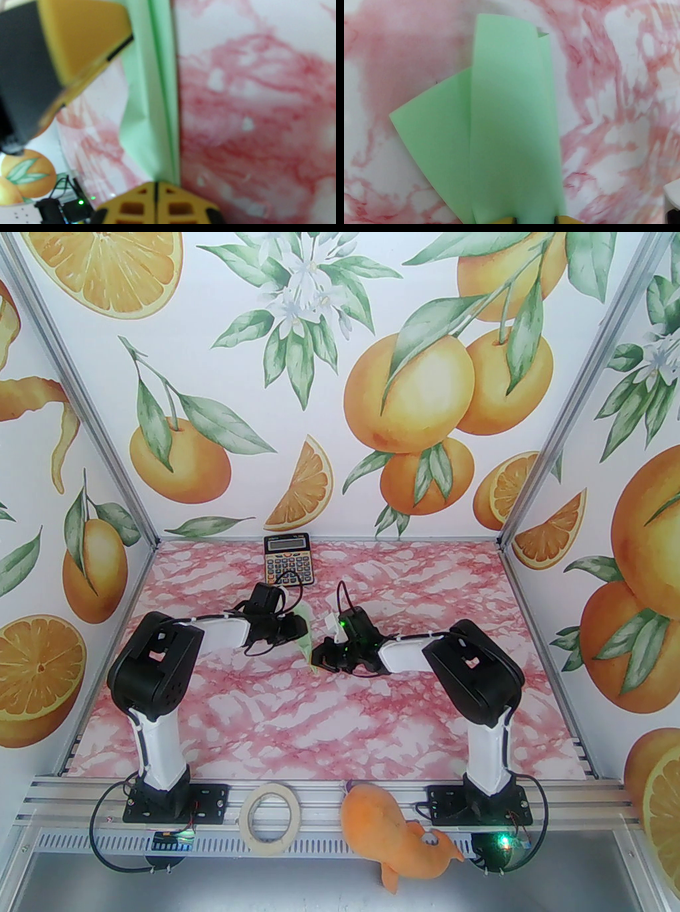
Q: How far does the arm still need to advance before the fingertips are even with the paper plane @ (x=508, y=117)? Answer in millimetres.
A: 13
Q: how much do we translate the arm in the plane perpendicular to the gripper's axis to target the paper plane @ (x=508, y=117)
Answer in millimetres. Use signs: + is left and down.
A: (4, -47)
